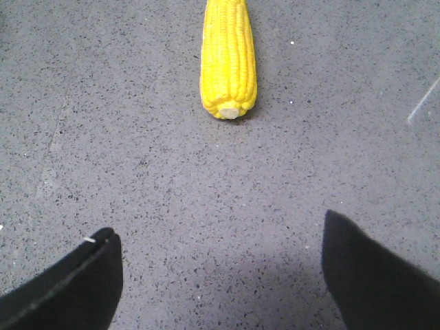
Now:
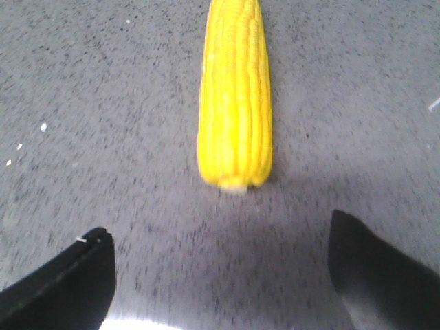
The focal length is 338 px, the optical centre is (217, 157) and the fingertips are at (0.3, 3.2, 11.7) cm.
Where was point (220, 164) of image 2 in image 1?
[217, 88]
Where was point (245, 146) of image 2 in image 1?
[235, 77]
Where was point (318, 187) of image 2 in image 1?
[295, 121]
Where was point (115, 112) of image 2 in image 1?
[136, 76]
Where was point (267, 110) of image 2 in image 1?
[252, 58]
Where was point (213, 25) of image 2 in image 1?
[210, 8]
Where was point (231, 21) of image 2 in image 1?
[223, 4]
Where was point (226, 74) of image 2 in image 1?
[220, 34]
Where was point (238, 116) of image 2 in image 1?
[229, 58]
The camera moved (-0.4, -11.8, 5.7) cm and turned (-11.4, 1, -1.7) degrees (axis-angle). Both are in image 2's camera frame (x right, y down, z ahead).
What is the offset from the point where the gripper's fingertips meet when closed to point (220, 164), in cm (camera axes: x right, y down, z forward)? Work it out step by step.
In image 1: (217, 88)
Lens distortion: small
Corrected for the turn = (217, 88) rotated by (11.4, -1, 1.7) degrees = (214, 14)
Disparity in y = 14 - 164 = -150 px
Pixels from centre = 14 - 157 = -143 px
Depth = (focal length · move down - pixels from centre · move ahead) / disparity = (338 · (-11.8) - (-143) · 5.7) / (-150) = (-3988.4 - (-815.1)) / (-150) = -3173.3 / (-150) = 21.2 cm
Right of the camera = (x - centre x) · depth / focal length = (220 - 217) · 21.2 / 338 = 0.2 cm
Down from the camera = (y - centre y) · depth / focal length = (164 - 157) · 21.2 / 338 = 0.4 cm
Offset = (right, down, depth) - fingertips = (0.2, 0.4, 21.2) - (0.3, 3.2, 11.7) = (-0.1, -2.8, 9.5) cm
If I closed now, would that point be between the fingertips? no
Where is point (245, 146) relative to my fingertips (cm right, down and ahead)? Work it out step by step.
In image 1: (235, 77)
Lens distortion: small
Corrected for the turn = (235, 77) rotated by (11.4, -1, 1.7) degrees = (234, 2)
Disparity in y = 2 - 146 = -144 px
Pixels from centre = 2 - 157 = -155 px
Depth = (focal length · move down - pixels from centre · move ahead) / disparity = (338 · (-11.8) - (-155) · 5.7) / (-144) = (-3988.4 - (-883.5)) / (-144) = -3104.9 / (-144) = 21.6 cm
Right of the camera = (x - centre x) · depth / focal length = (245 - 217) · 21.6 / 338 = 1.8 cm
Down from the camera = (y - centre y) · depth / focal length = (146 - 157) · 21.6 / 338 = -0.7 cm
Offset = (right, down, depth) - fingertips = (1.8, -0.7, 21.6) - (0.3, 3.2, 11.7) = (1.5, -3.9, 9.9) cm
If I closed now, would that point be between the fingertips? no
